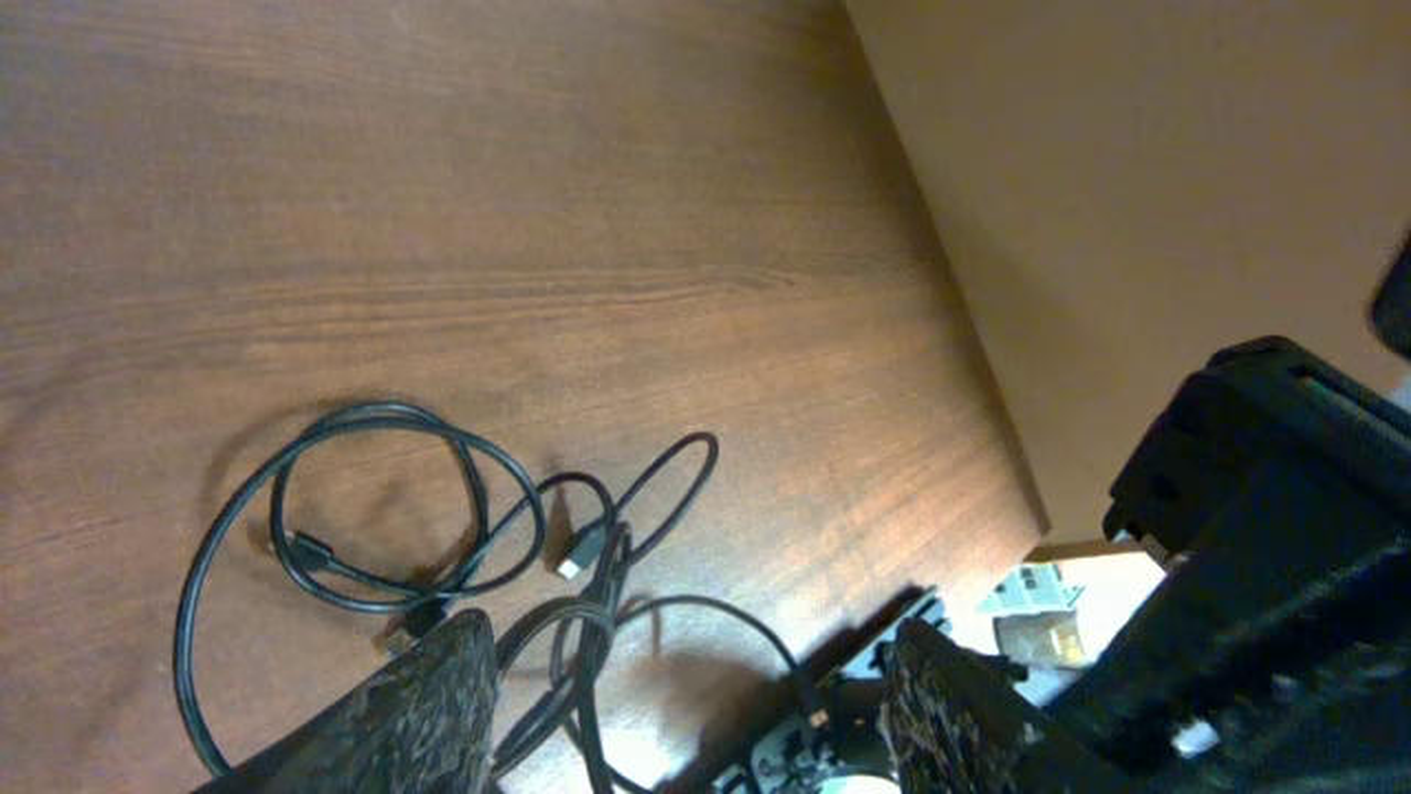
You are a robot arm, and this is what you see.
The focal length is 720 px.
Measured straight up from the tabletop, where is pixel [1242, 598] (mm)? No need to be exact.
371 millimeters
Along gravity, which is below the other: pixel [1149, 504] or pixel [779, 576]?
pixel [779, 576]
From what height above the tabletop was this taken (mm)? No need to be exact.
400 millimeters
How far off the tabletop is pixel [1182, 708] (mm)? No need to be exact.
360 millimeters
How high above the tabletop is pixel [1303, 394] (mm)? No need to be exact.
384 millimeters
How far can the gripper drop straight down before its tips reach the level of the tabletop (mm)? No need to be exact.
325 millimeters
